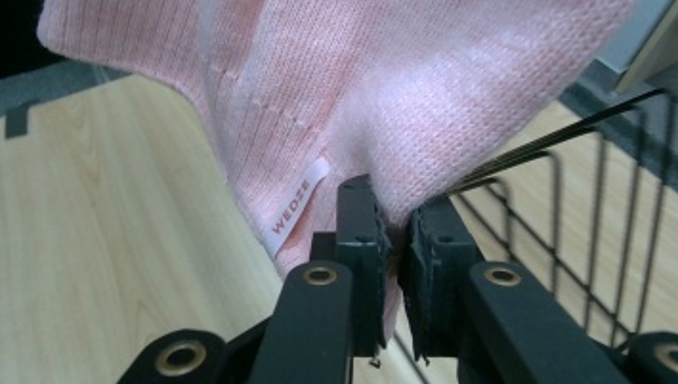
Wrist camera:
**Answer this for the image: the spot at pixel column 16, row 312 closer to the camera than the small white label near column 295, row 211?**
no

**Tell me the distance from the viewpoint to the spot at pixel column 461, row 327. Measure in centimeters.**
7.5cm from the camera.

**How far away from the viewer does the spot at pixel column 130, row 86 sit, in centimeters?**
The camera is 47.9cm from the spot at pixel column 130, row 86.

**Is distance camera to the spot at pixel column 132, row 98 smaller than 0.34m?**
no

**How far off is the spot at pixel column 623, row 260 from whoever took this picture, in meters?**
0.347m.

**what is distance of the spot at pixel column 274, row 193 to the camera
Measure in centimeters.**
About 15.9cm.

